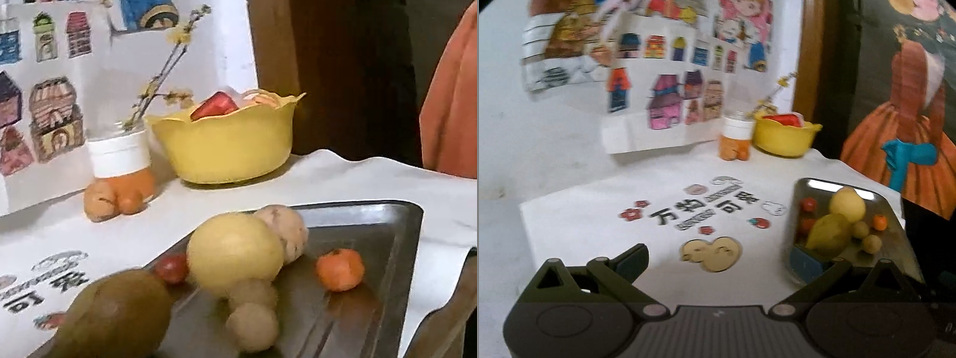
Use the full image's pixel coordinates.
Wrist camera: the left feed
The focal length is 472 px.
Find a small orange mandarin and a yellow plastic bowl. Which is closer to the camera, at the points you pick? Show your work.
Small orange mandarin: pixel (339, 269), depth ≈ 28.0 cm
Yellow plastic bowl: pixel (227, 143), depth ≈ 56.0 cm
Depths: 28.0 < 56.0
Closer to the camera: small orange mandarin
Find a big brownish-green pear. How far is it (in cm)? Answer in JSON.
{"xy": [120, 320], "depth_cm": 23.0}
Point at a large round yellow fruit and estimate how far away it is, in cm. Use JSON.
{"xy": [235, 255], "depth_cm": 28.7}
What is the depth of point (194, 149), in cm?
57.0
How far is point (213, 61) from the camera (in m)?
0.73
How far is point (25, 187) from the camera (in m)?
0.52
